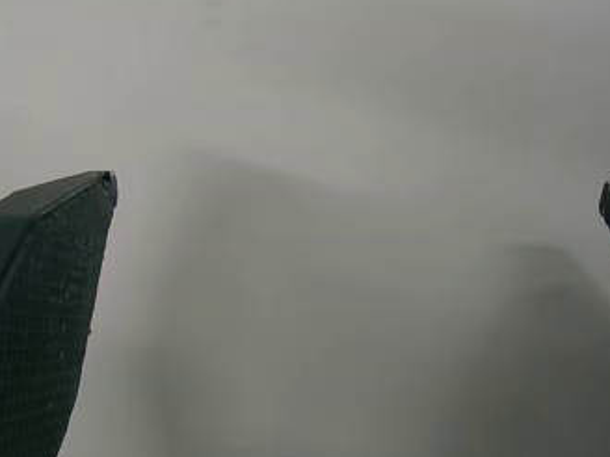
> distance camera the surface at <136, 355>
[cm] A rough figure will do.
Roughly 10 centimeters from the viewpoint.
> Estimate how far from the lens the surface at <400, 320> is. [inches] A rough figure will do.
I'd say 4 inches.
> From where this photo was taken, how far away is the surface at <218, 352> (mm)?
About 101 millimeters from the camera.
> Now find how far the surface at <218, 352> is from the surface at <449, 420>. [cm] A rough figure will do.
Roughly 3 centimeters.
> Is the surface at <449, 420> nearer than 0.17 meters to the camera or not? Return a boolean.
true
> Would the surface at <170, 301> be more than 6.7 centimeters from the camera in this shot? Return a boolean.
true
